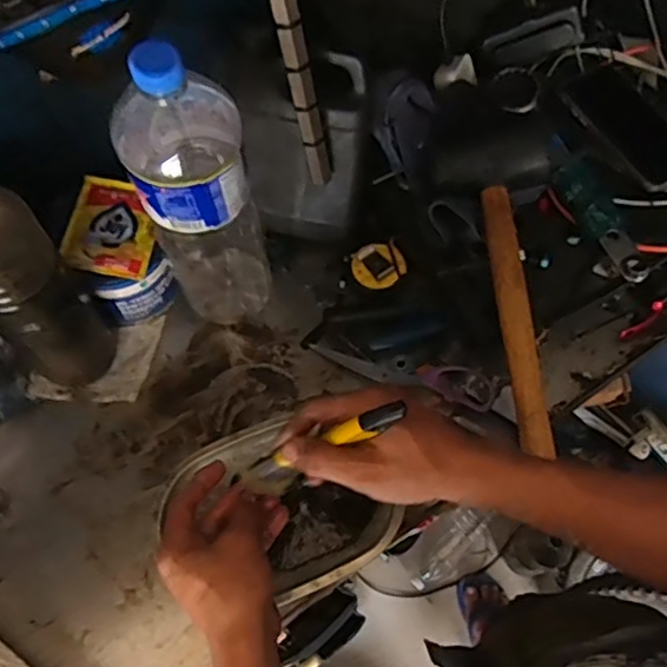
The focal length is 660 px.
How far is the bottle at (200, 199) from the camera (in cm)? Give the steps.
Endpoints: (136, 46), (262, 312)
True span ≈ 24.5 cm
Span in pixels = √((262 − 136)² + (312 − 46)²) = 294 px
Distance = focal length × true span ÷ span in pixels = 660 × 24.5 ÷ 294 = 55.0 cm
